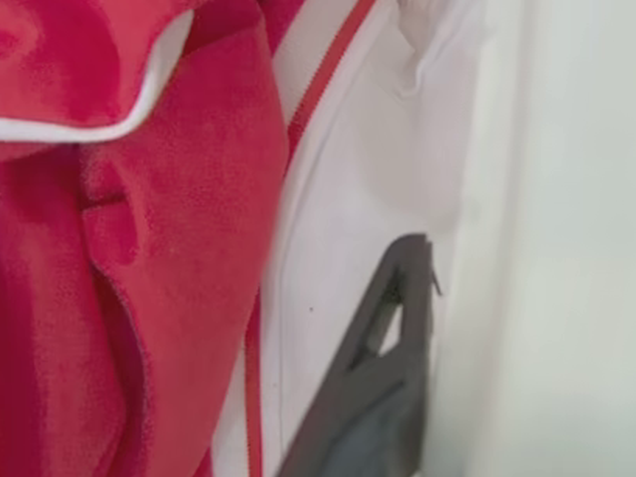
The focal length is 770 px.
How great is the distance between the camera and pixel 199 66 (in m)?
0.170

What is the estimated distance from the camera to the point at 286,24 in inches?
7.12

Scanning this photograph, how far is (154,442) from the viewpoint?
18.4 centimetres

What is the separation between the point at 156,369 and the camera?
17.9cm

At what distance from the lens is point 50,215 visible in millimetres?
175

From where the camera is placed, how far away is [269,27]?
17.9cm

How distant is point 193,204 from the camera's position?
0.576 feet

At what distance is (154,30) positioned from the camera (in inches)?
5.92

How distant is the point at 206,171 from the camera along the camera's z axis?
17.6 centimetres
